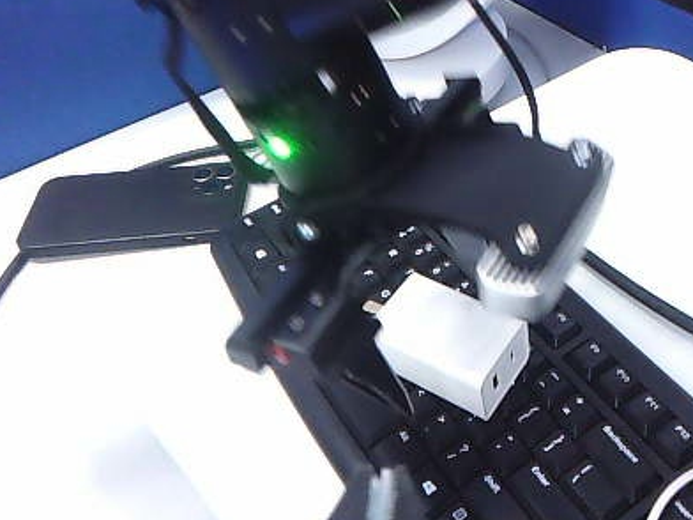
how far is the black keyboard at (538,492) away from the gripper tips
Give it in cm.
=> 28.5 cm
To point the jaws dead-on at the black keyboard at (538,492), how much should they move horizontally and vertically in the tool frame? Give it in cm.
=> 4.2 cm right and 22.7 cm down
